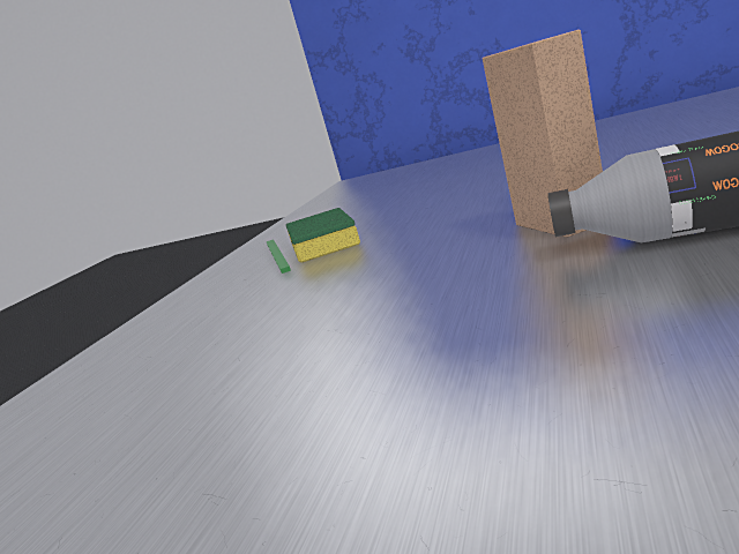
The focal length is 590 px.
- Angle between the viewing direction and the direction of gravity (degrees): 73
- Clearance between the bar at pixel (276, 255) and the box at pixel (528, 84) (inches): 8
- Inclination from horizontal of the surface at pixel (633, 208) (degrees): 87
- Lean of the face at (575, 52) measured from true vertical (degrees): 0
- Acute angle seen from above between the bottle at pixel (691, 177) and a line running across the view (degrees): 16
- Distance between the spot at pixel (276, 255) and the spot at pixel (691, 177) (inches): 16
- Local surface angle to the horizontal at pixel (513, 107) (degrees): 90
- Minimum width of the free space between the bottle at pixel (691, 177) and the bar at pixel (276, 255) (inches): 10
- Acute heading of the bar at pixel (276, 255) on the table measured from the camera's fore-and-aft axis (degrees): 10
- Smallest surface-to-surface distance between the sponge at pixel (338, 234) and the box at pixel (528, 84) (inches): 6
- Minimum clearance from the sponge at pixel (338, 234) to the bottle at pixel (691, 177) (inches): 9
